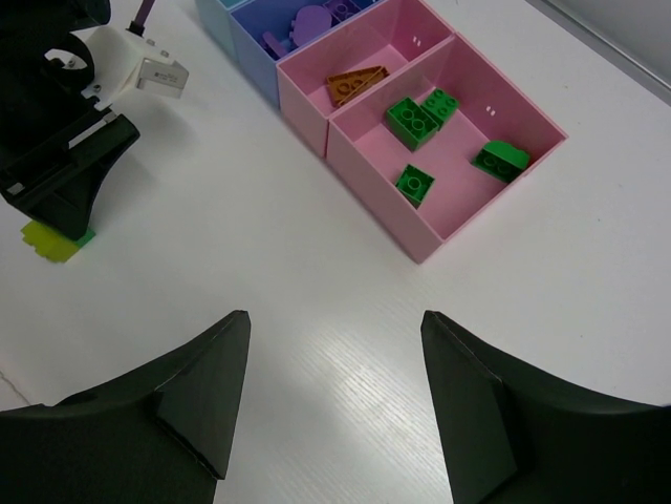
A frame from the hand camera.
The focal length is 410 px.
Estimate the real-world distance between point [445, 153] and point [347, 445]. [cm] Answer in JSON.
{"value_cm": 30.5}
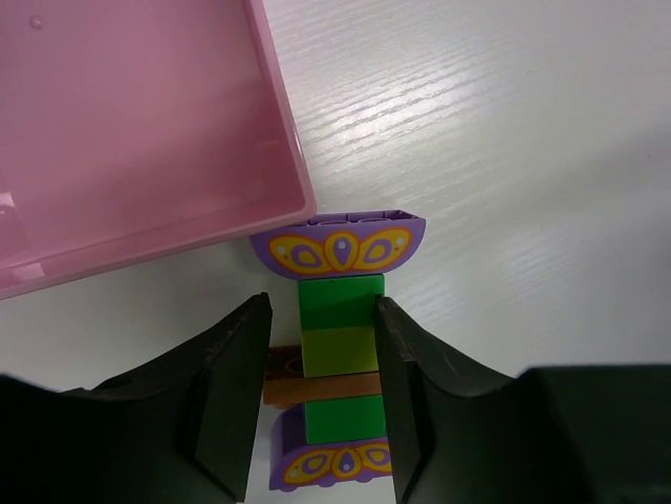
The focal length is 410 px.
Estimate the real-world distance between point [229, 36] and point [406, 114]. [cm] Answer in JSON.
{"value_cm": 7.5}
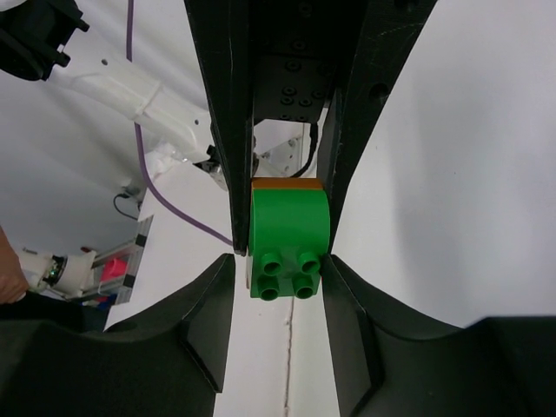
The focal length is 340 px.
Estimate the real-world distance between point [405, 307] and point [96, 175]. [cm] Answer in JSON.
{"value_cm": 136.7}
